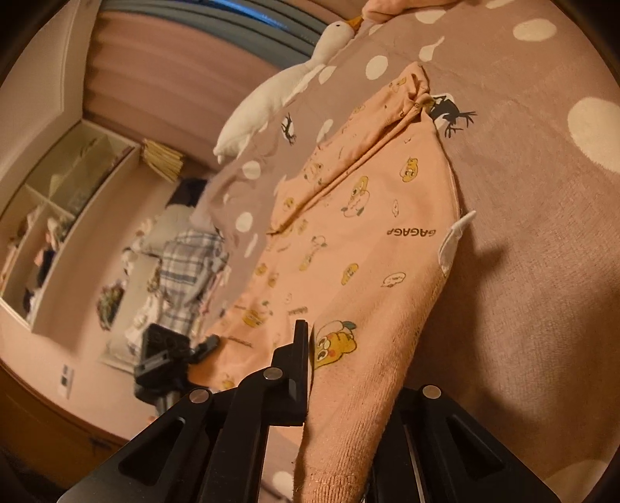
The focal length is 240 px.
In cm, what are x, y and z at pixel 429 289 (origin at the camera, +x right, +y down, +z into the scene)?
(4.8, 0.9, 8.8)

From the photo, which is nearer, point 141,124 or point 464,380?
point 464,380

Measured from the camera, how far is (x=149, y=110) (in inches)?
46.59

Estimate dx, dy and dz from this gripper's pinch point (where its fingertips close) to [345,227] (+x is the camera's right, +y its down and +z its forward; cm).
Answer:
(3.5, -7.6, 10.8)

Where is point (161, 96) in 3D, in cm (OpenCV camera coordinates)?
(-103.9, -118.8, 110.9)

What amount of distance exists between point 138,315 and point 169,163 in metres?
1.192

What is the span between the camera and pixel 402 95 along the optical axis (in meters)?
0.208

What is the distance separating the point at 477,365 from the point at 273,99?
0.910 m

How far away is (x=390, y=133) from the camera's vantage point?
220 mm

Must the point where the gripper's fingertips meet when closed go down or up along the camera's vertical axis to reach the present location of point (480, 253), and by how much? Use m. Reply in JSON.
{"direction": "up", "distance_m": 0.043}

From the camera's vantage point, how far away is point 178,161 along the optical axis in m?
1.467

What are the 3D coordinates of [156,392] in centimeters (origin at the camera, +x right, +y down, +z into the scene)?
(-21.4, 17.6, 25.0)

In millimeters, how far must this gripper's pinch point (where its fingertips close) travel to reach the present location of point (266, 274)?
265

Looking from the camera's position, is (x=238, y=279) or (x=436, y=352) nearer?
(x=436, y=352)

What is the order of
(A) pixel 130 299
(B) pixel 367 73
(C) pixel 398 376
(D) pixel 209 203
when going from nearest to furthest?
1. (C) pixel 398 376
2. (B) pixel 367 73
3. (D) pixel 209 203
4. (A) pixel 130 299

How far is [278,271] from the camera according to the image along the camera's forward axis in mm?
339

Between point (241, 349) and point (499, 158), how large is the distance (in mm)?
305

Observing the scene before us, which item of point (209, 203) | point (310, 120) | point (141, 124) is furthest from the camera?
point (141, 124)

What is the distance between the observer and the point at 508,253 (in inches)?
3.42

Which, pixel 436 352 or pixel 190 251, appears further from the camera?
pixel 190 251

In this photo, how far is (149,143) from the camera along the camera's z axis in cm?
133.8

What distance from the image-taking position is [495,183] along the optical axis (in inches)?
4.10

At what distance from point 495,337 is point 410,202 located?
0.111 metres

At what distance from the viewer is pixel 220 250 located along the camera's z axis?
1.157 m

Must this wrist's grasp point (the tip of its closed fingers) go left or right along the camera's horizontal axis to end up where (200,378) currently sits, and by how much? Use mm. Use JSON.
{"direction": "left", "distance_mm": 153}

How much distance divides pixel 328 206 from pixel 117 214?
1809 mm

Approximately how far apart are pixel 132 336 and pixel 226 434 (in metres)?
1.229
